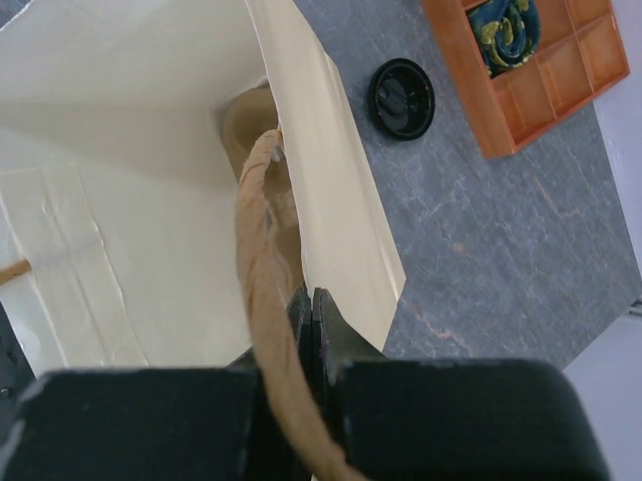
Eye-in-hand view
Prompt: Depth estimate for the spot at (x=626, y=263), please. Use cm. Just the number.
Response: 64.5

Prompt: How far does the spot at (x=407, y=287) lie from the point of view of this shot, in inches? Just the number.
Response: 18.6

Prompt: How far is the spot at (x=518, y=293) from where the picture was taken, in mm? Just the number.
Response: 547

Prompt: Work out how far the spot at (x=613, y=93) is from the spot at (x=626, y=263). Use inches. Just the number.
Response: 10.8

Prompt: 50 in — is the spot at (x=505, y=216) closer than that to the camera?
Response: Yes

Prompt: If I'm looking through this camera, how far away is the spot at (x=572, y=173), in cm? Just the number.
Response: 58.4

